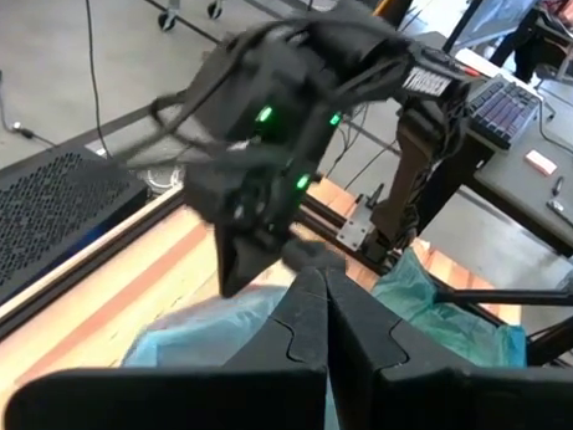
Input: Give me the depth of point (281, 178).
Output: 32.3 cm.
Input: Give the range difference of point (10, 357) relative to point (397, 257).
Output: -30.2 cm.
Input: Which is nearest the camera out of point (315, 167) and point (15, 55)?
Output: Point (315, 167).
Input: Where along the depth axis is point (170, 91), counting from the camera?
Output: 237.4 cm.
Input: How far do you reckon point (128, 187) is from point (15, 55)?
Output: 171.6 cm.
